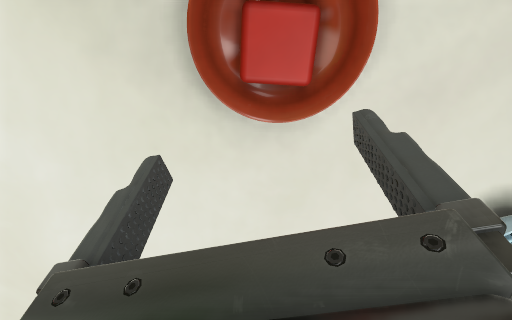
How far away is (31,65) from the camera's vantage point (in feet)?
0.848

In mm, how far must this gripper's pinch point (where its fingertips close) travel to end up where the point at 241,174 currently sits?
177

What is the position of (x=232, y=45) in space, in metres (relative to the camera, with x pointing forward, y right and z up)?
(0.236, -0.021, 0.102)

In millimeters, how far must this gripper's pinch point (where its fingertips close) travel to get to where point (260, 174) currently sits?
175

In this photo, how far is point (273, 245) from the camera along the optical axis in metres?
0.067

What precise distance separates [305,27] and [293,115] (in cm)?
7.2

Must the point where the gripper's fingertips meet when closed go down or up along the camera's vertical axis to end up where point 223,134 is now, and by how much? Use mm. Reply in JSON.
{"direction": "up", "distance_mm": 22}

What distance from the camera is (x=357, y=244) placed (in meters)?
0.061

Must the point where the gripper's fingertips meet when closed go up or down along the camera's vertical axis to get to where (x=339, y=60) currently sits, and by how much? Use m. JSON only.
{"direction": "up", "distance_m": 0.081}

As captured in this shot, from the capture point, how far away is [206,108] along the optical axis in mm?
281

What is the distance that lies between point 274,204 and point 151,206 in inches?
9.24

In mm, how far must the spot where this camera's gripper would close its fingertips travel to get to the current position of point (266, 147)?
153

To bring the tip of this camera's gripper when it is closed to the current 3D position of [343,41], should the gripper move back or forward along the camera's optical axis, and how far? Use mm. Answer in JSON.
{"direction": "forward", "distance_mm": 73}

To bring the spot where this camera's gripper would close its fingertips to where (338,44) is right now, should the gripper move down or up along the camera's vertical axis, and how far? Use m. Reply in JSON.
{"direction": "up", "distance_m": 0.094}

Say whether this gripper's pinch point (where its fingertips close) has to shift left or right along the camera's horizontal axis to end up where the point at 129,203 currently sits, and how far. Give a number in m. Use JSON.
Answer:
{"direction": "left", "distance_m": 0.058}

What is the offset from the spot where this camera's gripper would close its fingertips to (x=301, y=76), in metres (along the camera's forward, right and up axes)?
(0.077, 0.040, 0.066)

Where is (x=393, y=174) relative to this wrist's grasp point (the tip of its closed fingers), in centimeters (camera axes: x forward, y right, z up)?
(-5.5, 5.2, -1.2)

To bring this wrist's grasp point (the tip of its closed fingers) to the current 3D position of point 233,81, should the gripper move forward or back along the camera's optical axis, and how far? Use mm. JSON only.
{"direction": "forward", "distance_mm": 91}

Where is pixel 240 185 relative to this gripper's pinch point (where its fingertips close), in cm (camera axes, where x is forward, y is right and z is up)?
(18.4, -1.9, -3.9)
